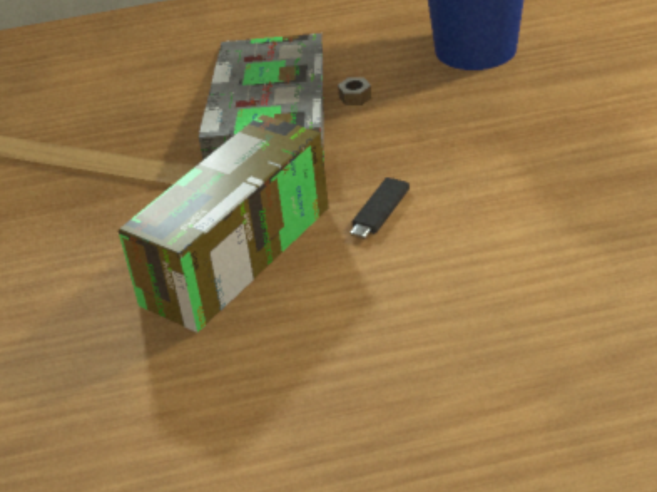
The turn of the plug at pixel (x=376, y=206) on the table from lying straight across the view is 62 deg.
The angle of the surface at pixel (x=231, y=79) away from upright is 81 deg.
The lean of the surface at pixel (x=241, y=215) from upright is 1 deg.
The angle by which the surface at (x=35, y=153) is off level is 2 deg.
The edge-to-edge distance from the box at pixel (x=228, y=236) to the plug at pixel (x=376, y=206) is 1.7 centimeters.
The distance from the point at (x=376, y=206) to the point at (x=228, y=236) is 8.8 centimeters.
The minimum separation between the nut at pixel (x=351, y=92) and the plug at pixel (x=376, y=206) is 7.6 centimeters.
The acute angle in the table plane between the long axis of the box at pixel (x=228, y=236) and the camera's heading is 39 deg.
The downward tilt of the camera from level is 39 deg.
